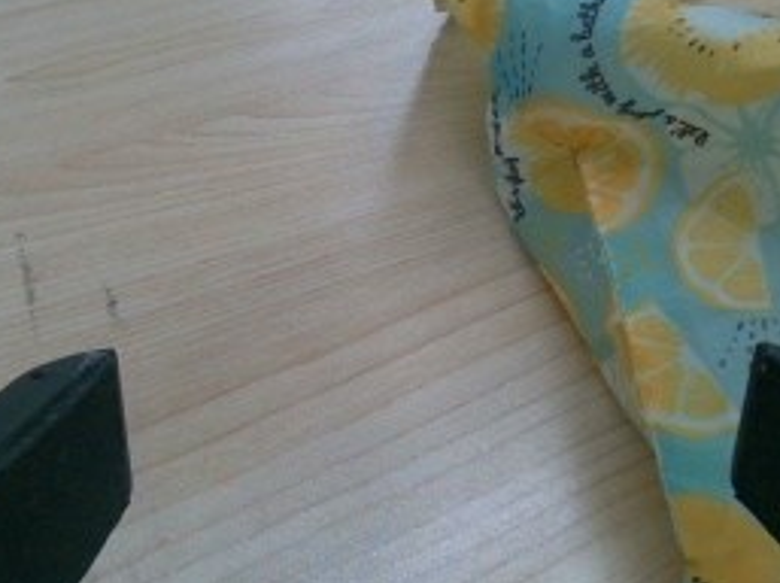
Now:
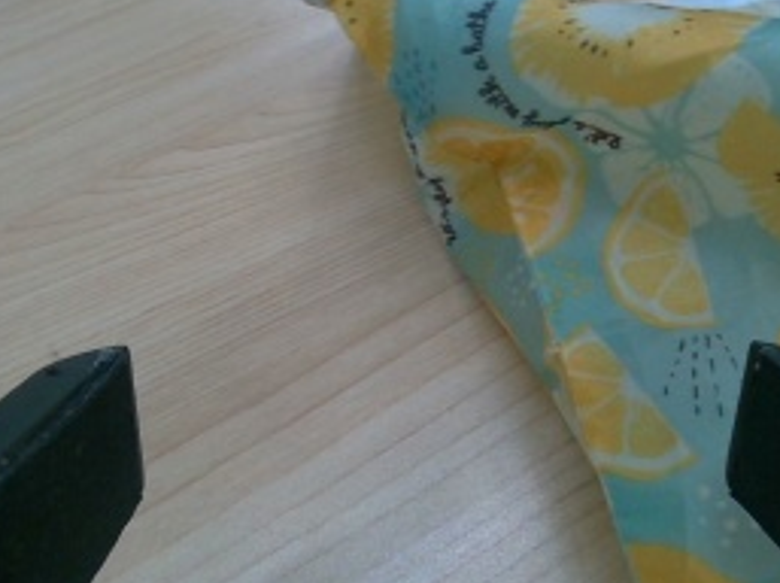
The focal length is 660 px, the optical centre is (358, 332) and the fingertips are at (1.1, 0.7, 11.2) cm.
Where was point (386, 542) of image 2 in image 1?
[434, 502]
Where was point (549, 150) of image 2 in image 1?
[633, 140]
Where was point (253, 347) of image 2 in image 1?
[309, 307]
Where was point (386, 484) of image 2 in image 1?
[434, 450]
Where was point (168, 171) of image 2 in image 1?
[229, 133]
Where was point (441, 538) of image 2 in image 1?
[488, 504]
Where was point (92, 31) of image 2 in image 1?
out of view
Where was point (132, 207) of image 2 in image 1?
[191, 162]
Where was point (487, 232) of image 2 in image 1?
[558, 210]
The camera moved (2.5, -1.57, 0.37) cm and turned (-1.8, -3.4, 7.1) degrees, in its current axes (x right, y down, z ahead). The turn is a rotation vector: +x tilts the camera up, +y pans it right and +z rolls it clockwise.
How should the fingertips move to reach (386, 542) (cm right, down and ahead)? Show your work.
Same point in image 1: (434, 502)
Lens distortion: small
With the camera's turn undone = (434, 502) rotated by (1.8, 3.4, -7.1) degrees = (492, 469)
Parallax in x = 492 − 386 = 106 px
Pixels from centre = 492 − 358 = 134 px
Depth = (focal length × move right − pixels from centre × move ahead) ÷ parallax = (660 × 2.5 − 134 × 0.37) ÷ 106 = (1650 − 49.58) ÷ 106 = 1600.42 ÷ 106 = 15.1 cm
Right of the camera = (x − centre x) × depth ÷ focal length = (386 − 358) × 15.1 ÷ 660 = 0.6 cm
Down from the camera = (y − centre y) × depth ÷ focal length = (542 − 332) × 15.1 ÷ 660 = 4.8 cm
From the fingertips = (right, down, depth) − fingertips = (0.6, 4.8, 15.1) − (1.1, 0.7, 11.2) = (-0.5, 4.1, 3.9) cm
If I closed now, would that point be between the fingertips? no
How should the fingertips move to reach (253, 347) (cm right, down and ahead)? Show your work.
Same point in image 1: (309, 307)
Lens distortion: small
With the camera's turn undone = (309, 307) rotated by (1.8, 3.4, -7.1) degrees = (344, 290)
Parallax in x = 344 − 253 = 91 px
Pixels from centre = 344 − 358 = -14 px
Depth = (focal length × move right − pixels from centre × move ahead) ÷ parallax = (660 × 2.5 − (-14) × 0.37) ÷ 91 = (1650 − (-5.18)) ÷ 91 = 1655.18 ÷ 91 = 18.2 cm
Right of the camera = (x − centre x) × depth ÷ focal length = (253 − 358) × 18.2 ÷ 660 = -2.9 cm
Down from the camera = (y − centre y) × depth ÷ focal length = (347 − 332) × 18.2 ÷ 660 = 0.4 cm
From the fingertips = (right, down, depth) − fingertips = (-2.9, 0.4, 18.2) − (1.1, 0.7, 11.2) = (-4.0, -0.3, 7.0) cm
If I closed now, would that point be between the fingertips? no
